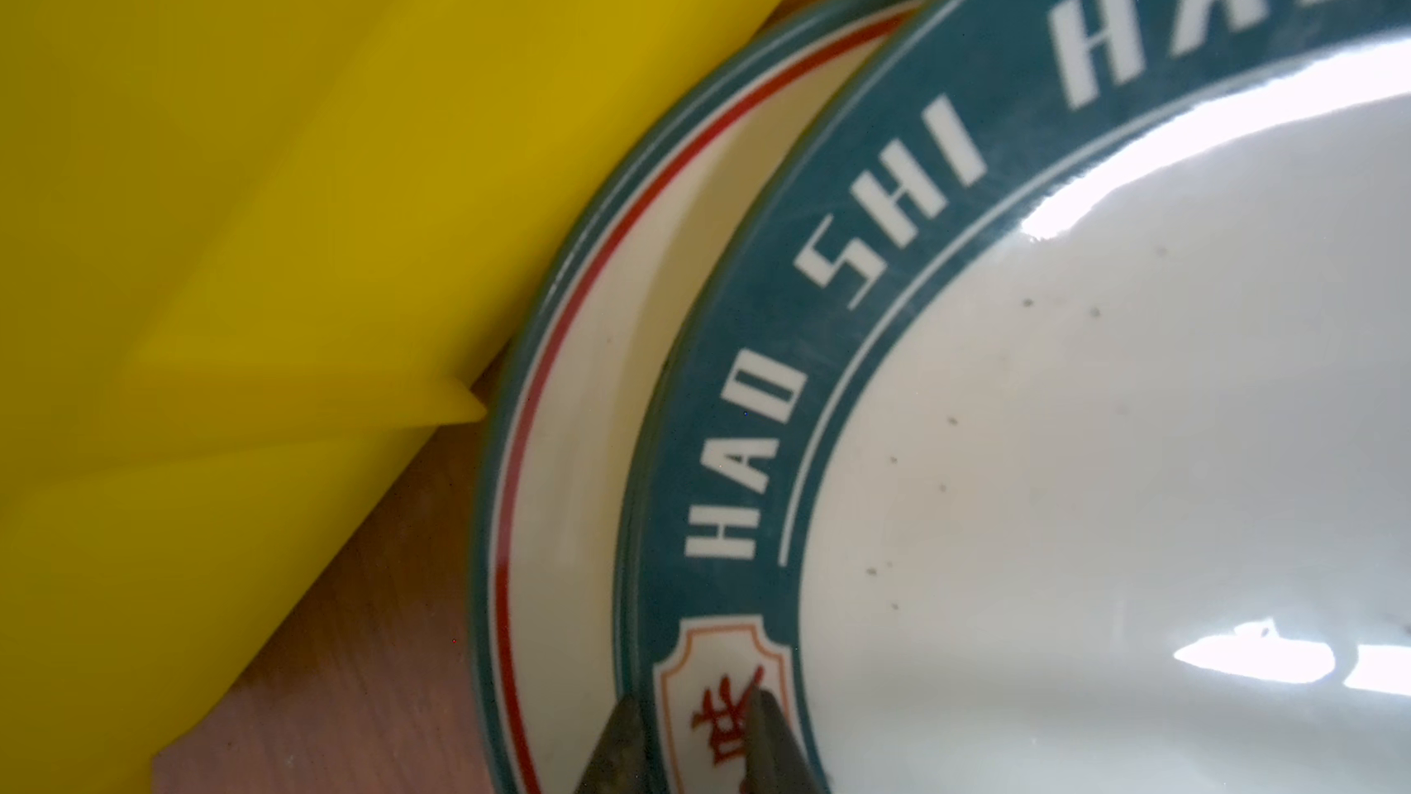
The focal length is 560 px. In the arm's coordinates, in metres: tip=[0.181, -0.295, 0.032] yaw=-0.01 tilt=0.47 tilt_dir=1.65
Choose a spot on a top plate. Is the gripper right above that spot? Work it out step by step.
Top plate: pixel (1122, 444)
Spot straight below the gripper: (695, 710)
Offset right in the image: about 0.074 m
Offset up in the image: about 0.044 m
Image right, in the arm's axes = (cos(yaw), sin(yaw)) = (cos(-0.01), sin(-0.01)) = (1.000, -0.010)
Image up, in the arm's axes = (-sin(yaw), cos(yaw)) = (0.010, 1.000)
Move = offset right * image right + offset up * image up = 0.074 * (1.000, -0.010) + 0.044 * (0.010, 1.000) = (0.074, 0.043) m
Goal = tip + move = (0.181, -0.295) + (0.074, 0.043) = (0.255, -0.252) m
Length of the move = sqrt(0.074^2 + 0.043^2) = 0.086 m
Lined up (within 0.02 m)? 0.086 >= 0.02, so no
